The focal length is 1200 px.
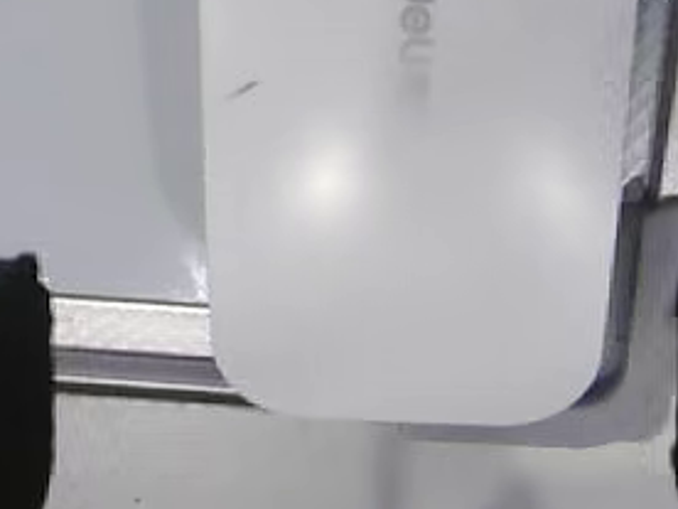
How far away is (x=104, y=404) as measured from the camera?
24.5cm

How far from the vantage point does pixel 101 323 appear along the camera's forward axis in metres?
0.22

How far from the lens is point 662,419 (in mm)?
218

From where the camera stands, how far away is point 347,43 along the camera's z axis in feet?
0.54

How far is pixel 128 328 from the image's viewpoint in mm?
222

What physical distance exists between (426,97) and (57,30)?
71 millimetres

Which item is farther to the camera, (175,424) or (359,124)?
(175,424)

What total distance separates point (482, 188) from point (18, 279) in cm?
8.0

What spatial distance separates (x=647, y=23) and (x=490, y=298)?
52 millimetres

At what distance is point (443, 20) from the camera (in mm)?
163

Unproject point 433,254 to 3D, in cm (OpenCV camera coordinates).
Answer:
(1.4, 0.0, 18.0)

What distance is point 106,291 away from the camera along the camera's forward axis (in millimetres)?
221

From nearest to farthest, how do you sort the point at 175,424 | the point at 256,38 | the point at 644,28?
the point at 256,38
the point at 644,28
the point at 175,424

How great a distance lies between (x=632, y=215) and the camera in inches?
8.05

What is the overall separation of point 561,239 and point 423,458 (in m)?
0.08

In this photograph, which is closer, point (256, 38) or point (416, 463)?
point (256, 38)

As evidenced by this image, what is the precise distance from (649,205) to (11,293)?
12.3 cm

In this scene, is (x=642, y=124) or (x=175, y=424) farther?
(x=175, y=424)

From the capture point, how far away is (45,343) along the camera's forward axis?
0.12 meters

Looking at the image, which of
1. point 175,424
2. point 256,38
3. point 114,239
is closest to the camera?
point 256,38

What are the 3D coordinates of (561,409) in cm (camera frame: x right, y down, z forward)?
(3.5, 2.4, 19.7)

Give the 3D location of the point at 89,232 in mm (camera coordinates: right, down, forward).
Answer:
(-44, -4, 217)

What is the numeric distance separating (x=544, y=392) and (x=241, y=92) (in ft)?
0.23
